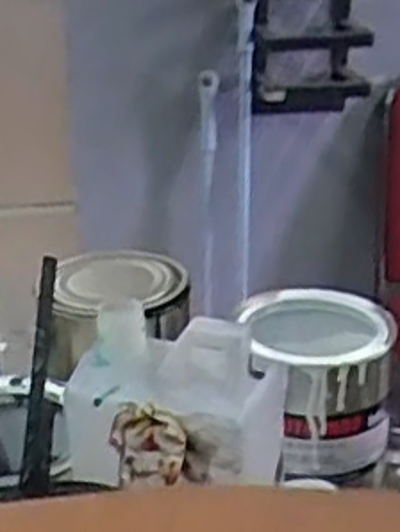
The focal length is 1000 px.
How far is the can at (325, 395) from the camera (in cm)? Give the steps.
Opposite edges: (316, 288), (316, 477)
Real size ~ 12.9 cm
Size in pixels = 477 - 288 = 189 px
Distance = focal length * real size / size in pixels = 1000 * 12.9 / 189 = 68.3 cm
